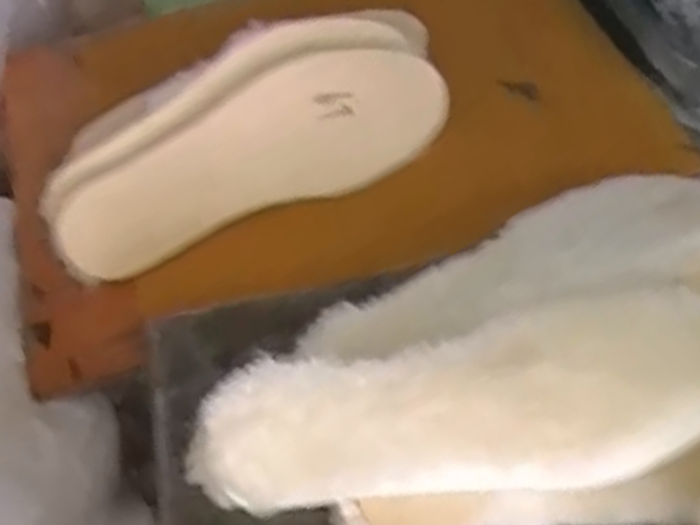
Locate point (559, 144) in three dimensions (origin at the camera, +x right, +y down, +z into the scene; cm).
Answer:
(15.6, -8.7, 68.2)

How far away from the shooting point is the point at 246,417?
18.84 inches

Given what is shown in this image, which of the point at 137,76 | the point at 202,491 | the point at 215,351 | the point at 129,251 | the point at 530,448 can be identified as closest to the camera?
the point at 530,448

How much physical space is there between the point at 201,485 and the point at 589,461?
21.2 cm

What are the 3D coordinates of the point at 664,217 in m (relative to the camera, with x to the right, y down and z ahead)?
(0.187, -0.027, 0.541)

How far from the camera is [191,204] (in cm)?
65.4

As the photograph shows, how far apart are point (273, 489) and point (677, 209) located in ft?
0.947

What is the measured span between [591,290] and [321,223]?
231mm

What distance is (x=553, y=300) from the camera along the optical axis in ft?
1.617

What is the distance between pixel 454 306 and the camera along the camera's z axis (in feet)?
1.690

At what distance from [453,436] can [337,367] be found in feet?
0.228

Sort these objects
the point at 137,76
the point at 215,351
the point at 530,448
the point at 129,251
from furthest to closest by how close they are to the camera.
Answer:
the point at 137,76 > the point at 129,251 > the point at 215,351 > the point at 530,448

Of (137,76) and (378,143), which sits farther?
(137,76)

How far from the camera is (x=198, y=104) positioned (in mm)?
655

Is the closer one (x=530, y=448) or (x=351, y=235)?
(x=530, y=448)

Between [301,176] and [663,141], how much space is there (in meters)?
0.269

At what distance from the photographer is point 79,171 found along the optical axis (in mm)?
651

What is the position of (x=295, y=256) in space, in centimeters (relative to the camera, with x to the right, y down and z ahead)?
(-3.8, -0.4, 66.2)

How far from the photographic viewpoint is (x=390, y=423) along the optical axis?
471 millimetres

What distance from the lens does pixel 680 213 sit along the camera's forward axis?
546 millimetres

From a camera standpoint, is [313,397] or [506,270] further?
[506,270]

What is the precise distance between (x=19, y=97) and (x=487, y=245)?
1.539 ft

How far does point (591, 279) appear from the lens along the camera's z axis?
0.500 metres
